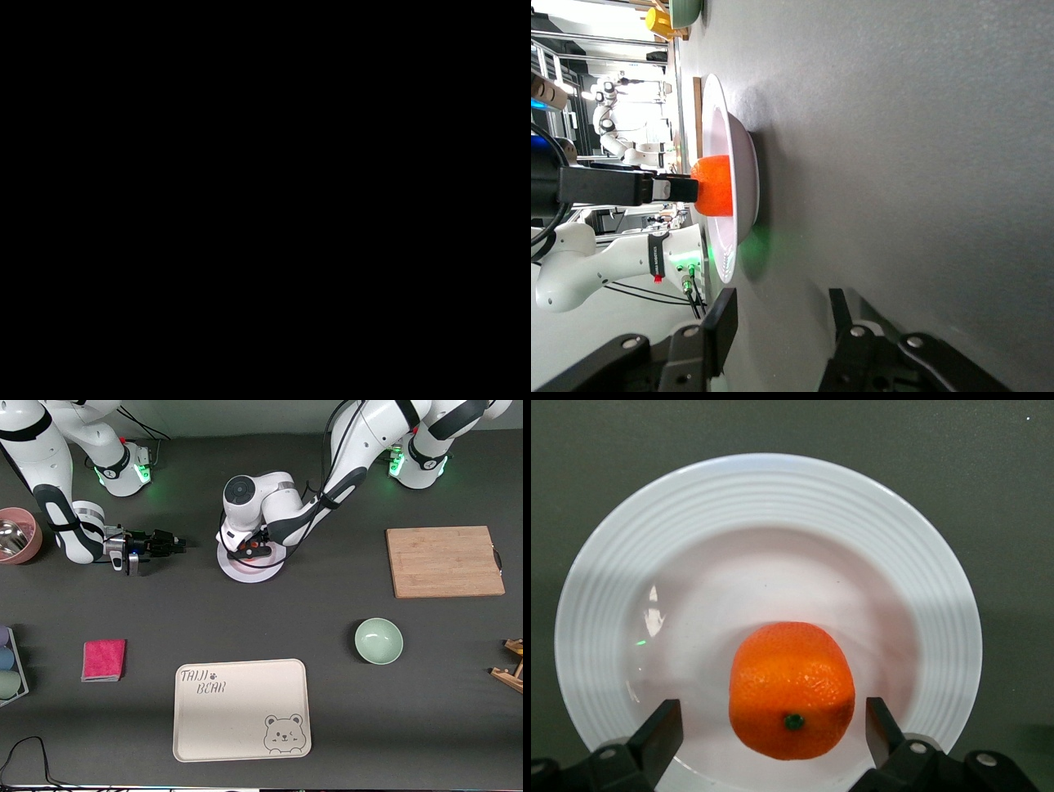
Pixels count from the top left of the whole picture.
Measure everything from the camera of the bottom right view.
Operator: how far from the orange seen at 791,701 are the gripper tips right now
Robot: 3.7 centimeters
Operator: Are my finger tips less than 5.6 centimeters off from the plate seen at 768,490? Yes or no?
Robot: no
